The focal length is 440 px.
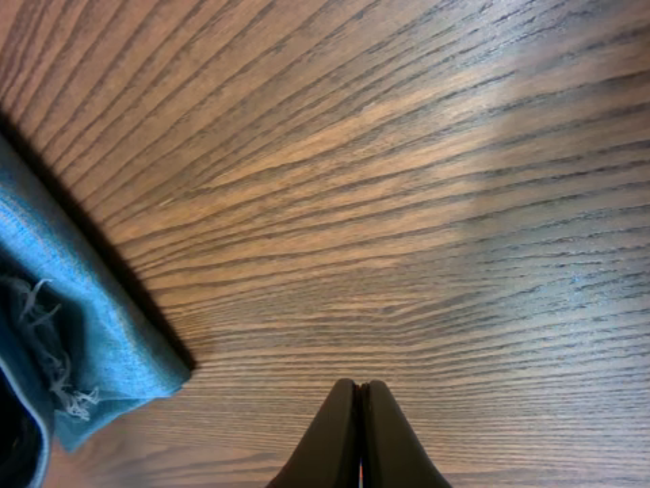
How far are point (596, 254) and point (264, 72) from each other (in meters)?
0.122

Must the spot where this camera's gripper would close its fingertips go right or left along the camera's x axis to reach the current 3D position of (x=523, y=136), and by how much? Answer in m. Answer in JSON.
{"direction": "right", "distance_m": 0.049}

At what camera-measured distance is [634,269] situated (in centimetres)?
12.2

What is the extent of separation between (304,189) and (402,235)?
0.041 m

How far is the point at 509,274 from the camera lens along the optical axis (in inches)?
5.59

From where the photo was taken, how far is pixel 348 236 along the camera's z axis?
0.548ft

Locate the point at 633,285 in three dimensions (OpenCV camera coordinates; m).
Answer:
(0.093, 0.012, 0.124)

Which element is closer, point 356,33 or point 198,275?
point 356,33

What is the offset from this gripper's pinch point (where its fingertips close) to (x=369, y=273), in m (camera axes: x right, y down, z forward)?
(0.010, -0.023, 0.076)

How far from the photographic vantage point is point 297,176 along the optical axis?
0.165 metres

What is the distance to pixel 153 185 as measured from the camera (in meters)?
0.206

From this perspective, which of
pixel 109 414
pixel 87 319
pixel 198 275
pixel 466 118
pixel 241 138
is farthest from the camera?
pixel 109 414

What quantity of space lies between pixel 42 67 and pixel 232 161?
104 millimetres

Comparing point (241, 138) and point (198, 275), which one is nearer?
point (241, 138)

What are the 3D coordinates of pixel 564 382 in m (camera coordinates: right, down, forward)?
(0.087, 0.050, 0.152)

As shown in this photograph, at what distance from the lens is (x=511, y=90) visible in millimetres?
116

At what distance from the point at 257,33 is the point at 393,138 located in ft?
0.185

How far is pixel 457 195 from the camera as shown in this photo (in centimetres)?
13.8

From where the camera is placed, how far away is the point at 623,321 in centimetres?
13.1

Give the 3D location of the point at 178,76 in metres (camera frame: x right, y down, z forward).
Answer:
(-0.055, -0.063, 0.170)

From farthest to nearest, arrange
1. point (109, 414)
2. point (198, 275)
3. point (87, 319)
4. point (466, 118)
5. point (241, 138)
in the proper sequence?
1. point (109, 414)
2. point (87, 319)
3. point (198, 275)
4. point (241, 138)
5. point (466, 118)

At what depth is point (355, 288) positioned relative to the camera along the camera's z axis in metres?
0.178

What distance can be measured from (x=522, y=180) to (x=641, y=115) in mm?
34

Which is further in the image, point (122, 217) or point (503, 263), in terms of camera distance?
point (122, 217)

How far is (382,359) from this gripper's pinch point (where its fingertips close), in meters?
0.098

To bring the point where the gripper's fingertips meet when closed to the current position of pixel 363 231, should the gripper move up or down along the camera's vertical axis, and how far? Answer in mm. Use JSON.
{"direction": "up", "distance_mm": 39}

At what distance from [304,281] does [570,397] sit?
0.112 meters
